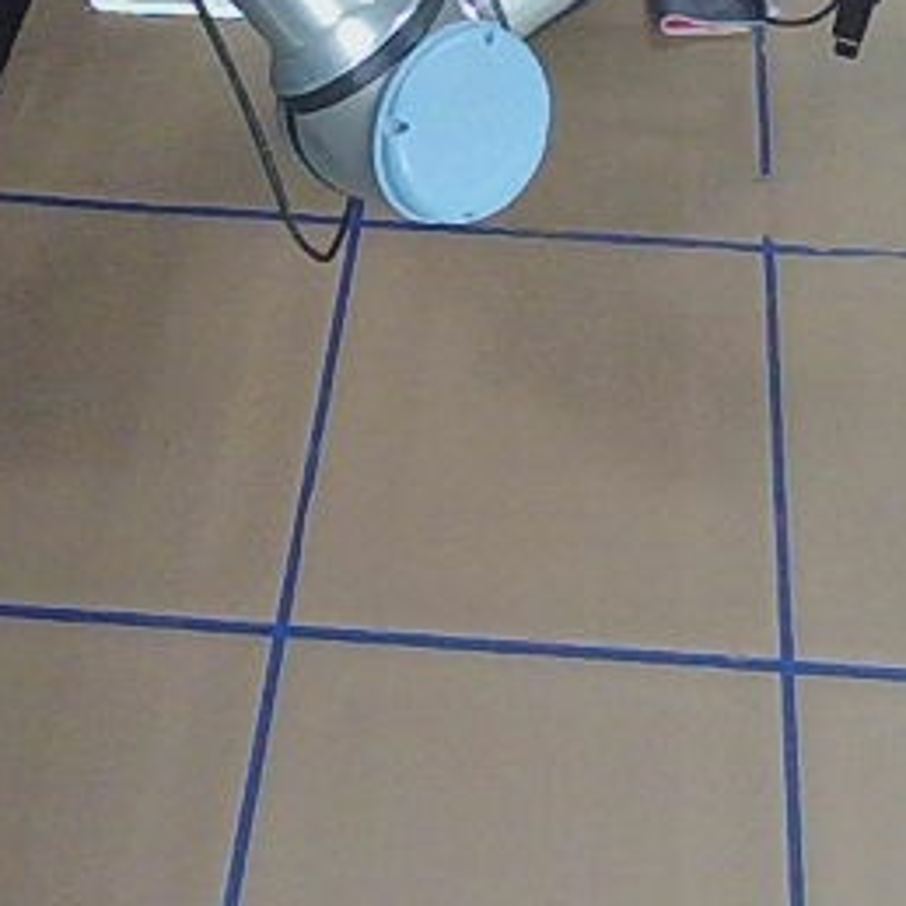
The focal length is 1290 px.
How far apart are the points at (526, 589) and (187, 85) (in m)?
0.66
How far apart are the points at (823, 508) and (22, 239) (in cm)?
78.6
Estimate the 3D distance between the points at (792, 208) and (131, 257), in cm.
64.1
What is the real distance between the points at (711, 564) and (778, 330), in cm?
24.0
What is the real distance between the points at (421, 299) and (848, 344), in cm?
39.5
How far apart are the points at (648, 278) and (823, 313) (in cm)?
16.5
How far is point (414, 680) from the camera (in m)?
1.00
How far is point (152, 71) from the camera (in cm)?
137.2
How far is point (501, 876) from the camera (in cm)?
92.1
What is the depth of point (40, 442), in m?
1.12
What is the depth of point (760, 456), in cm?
111.4
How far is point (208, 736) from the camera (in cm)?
97.9
